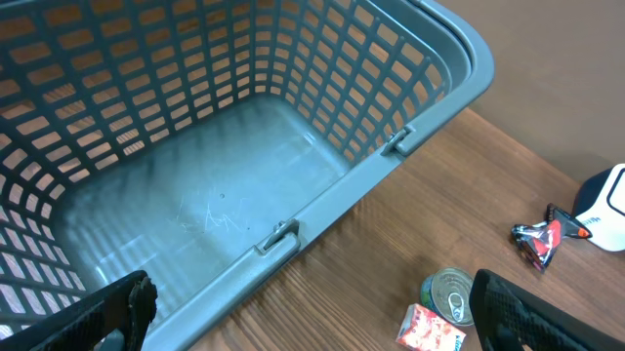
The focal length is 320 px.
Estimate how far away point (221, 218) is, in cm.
41.5
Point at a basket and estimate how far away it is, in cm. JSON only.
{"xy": [211, 118], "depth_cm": 47.6}
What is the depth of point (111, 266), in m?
0.362
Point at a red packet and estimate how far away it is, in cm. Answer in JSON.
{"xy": [428, 334], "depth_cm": 38.9}
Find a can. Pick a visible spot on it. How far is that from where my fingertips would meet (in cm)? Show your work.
Where the fingertips would meet: pixel (309, 288), depth ≈ 9.5 cm
Can: pixel (445, 287), depth ≈ 42.4 cm
Forward = object depth − fingertip depth = 42.4 − 9.5 = 32.9 cm
Right of the fingertips ≈ 18.0 cm
Down from the fingertips ≈ 11.6 cm
Distance = √(forward² + right² + down²) = √(32.9² + 18.0² + 11.6²) = 39.3 cm
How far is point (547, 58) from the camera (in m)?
0.538
